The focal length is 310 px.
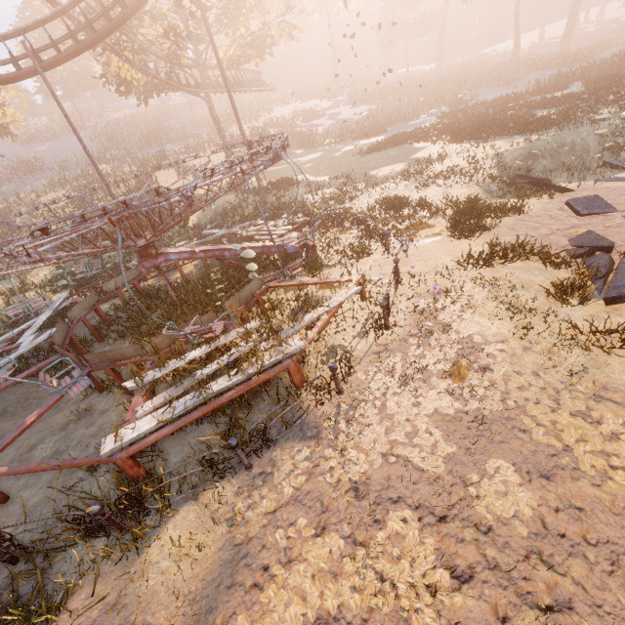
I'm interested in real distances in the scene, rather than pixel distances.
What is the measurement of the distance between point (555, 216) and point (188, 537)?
498 inches

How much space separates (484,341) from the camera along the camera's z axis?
5934 mm

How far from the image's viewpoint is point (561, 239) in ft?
28.9

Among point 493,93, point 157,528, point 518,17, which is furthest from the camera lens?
point 518,17

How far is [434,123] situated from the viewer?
80.8 feet

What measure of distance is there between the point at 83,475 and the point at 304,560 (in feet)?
15.4

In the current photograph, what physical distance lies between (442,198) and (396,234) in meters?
3.34

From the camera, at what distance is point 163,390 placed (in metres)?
7.24

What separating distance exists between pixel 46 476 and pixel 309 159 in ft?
90.0

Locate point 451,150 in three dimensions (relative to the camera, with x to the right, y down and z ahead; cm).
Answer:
(765, -889, 1719)

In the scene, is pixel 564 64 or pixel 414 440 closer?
pixel 414 440

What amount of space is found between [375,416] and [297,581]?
7.90 feet

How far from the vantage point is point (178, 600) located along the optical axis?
3799 millimetres

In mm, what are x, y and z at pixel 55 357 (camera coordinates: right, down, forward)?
(-6961, 1228, 8453)

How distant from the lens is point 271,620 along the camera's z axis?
11.1ft

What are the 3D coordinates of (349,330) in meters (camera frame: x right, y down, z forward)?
(0.85, 0.42, 7.28)

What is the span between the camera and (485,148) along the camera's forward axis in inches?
602

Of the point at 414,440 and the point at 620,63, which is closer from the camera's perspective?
the point at 414,440

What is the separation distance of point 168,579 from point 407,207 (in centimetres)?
1304

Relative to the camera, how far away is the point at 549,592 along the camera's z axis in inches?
121

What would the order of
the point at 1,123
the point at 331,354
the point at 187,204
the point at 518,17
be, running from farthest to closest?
the point at 518,17, the point at 1,123, the point at 331,354, the point at 187,204

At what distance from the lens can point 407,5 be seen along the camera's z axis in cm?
4844

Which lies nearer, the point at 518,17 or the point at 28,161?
the point at 28,161
